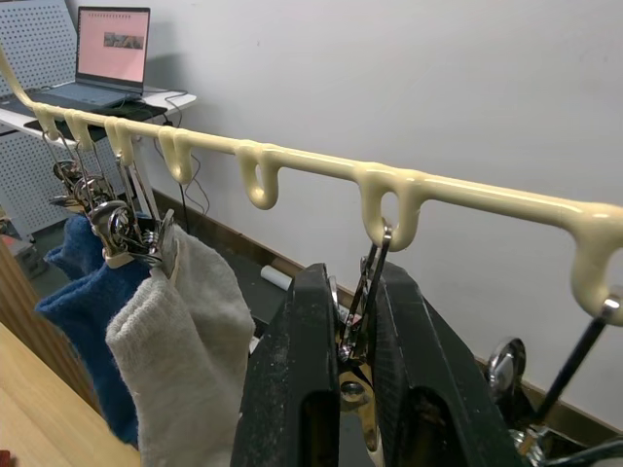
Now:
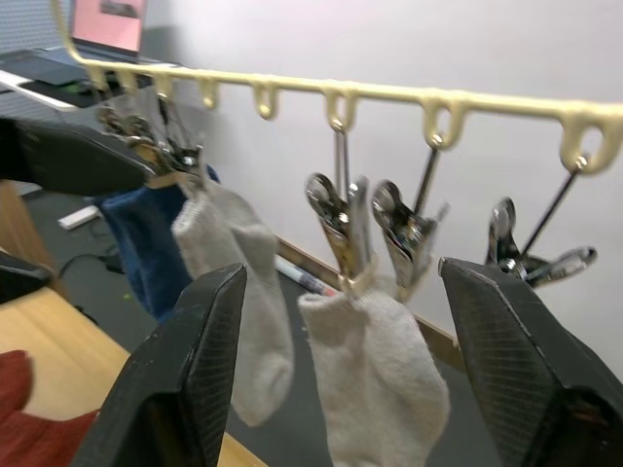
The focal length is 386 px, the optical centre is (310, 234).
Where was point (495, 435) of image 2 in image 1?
on the gripper
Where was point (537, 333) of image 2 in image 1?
on the gripper
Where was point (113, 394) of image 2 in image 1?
on the gripper
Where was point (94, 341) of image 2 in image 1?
[90, 430]
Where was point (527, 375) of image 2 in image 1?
on the gripper
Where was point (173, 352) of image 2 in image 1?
on the gripper
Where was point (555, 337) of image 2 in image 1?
on the gripper
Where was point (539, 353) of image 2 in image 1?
on the gripper
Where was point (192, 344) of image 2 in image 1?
on the gripper
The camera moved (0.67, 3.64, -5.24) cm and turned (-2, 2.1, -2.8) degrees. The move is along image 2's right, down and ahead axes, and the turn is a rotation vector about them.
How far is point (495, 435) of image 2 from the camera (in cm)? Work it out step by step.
Match in image 1: it moves with the camera, so can't triangulate
Depth by eye ≈ 7.3 cm
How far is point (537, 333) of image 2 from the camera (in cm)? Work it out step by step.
Match in image 1: it moves with the camera, so can't triangulate
Depth by eye ≈ 6.6 cm
